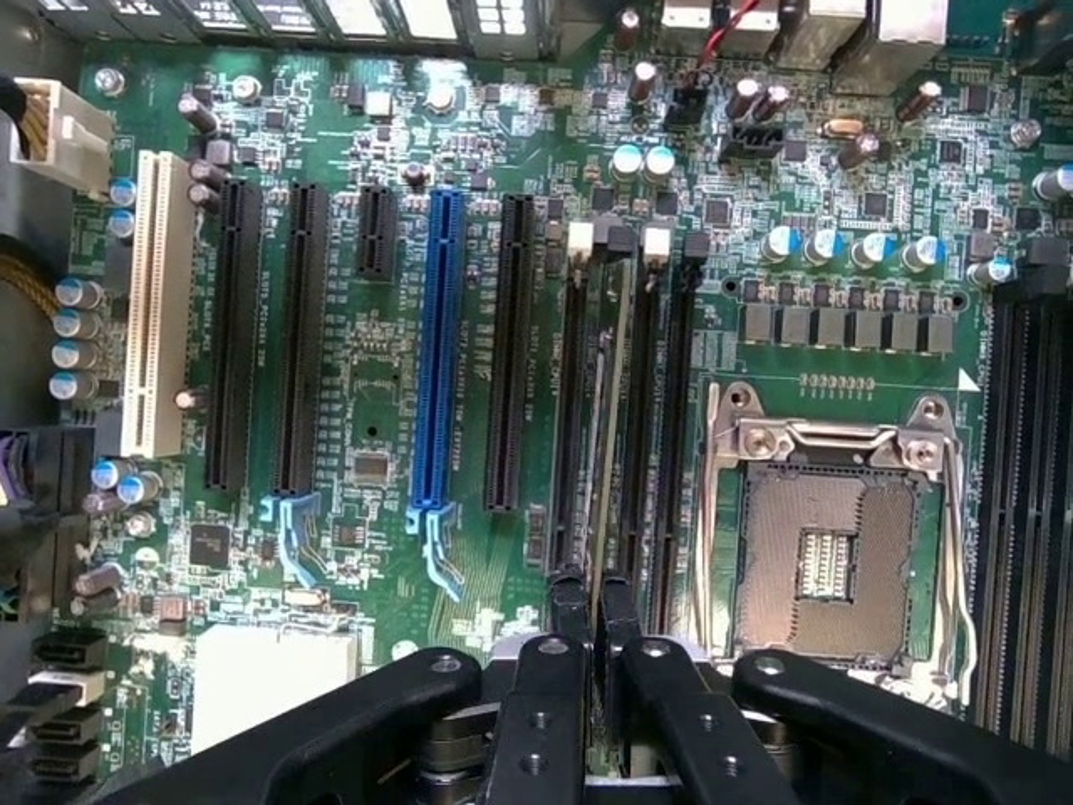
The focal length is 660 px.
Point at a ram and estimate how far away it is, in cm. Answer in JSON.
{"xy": [604, 421], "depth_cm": 18.9}
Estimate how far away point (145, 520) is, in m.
0.20
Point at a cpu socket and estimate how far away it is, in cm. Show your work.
Pixel: (830, 555)
Endpoints: (745, 556), (906, 567)
Size in the image = sqrt((906 - 745)^2 + (567 - 556)^2) = 161 px
Real size: about 4.7 cm
Distance = focal length * real size / size in the image = 660 * 4.7 / 161 = 19.3 cm
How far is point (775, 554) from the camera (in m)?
0.19
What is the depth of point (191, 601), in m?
0.20
